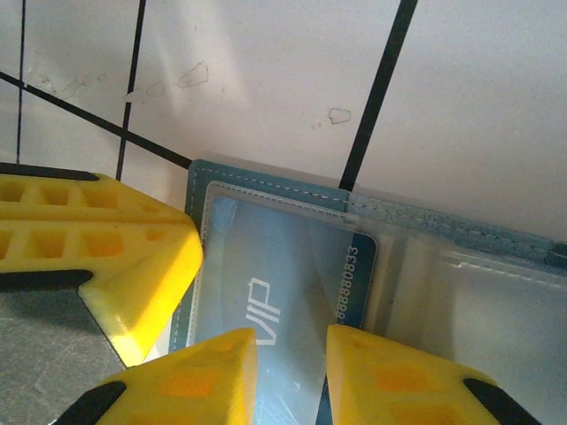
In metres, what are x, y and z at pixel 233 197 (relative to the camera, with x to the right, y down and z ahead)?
(-0.016, -0.006, 0.110)

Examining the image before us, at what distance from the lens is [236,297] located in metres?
0.11

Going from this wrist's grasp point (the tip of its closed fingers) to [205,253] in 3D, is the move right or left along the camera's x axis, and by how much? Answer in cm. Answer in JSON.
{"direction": "left", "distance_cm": 2.8}

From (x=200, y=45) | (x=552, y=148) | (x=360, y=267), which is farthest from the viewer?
(x=200, y=45)

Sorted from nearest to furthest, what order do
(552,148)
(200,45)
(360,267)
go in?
(552,148), (360,267), (200,45)

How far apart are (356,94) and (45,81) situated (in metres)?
0.17

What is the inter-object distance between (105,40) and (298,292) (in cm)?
13.1

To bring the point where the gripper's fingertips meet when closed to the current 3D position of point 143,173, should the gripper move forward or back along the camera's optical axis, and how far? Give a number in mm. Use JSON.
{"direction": "forward", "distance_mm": 46}

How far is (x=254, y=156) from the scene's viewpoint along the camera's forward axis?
0.11 metres

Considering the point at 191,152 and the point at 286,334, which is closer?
the point at 286,334

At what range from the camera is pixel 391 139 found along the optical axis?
85 mm

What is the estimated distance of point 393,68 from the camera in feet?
0.27

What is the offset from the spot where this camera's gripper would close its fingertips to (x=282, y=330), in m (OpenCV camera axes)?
(-0.002, -0.001, 0.009)

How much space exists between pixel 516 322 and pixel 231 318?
78 mm

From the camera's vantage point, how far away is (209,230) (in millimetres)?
116

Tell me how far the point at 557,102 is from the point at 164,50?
0.389ft

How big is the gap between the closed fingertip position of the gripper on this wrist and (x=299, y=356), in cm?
0.9

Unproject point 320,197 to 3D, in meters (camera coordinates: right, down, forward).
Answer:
(0.010, -0.005, 0.094)

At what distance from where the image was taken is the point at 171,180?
0.13 m

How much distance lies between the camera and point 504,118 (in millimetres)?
72

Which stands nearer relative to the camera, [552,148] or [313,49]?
[552,148]

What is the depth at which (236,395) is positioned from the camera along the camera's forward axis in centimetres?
6.5

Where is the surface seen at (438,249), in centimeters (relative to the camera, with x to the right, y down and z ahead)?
(3.6, 0.8, 8.1)

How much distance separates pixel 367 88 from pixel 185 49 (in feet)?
0.23

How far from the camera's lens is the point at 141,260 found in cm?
8.9

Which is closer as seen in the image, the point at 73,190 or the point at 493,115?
the point at 493,115

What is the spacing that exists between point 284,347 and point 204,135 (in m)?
0.07
